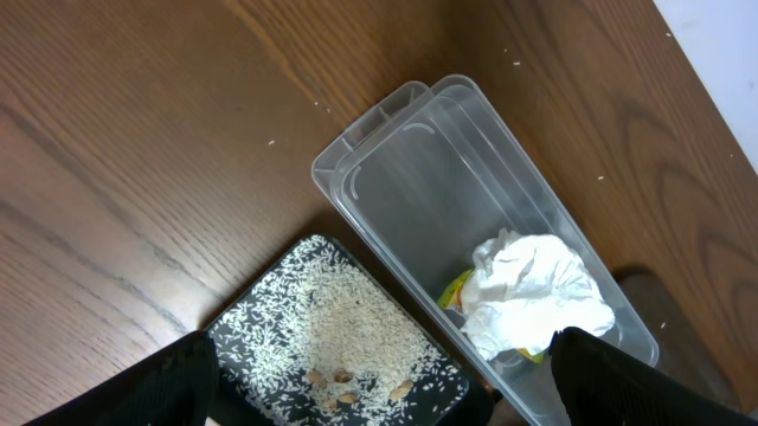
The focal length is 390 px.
* **tool tip to the white napkin located at <530, 294>:** 11 inches
